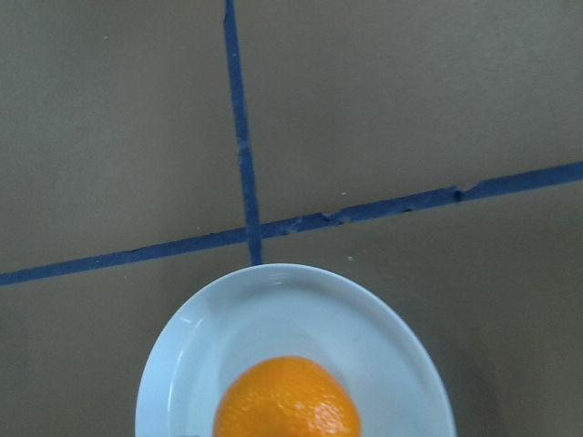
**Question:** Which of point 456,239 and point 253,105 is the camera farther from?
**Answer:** Point 253,105.

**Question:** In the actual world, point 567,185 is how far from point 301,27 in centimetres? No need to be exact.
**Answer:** Approximately 19 cm.

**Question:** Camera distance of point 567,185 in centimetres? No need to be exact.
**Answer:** Approximately 22 cm.

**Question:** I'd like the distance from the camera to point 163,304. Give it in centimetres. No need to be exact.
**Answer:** Approximately 29 cm.

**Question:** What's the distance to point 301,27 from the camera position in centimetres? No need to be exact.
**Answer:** Approximately 29 cm.

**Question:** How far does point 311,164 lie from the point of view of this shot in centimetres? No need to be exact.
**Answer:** Approximately 27 cm.

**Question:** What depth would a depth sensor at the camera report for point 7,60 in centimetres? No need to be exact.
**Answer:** Approximately 38 cm.

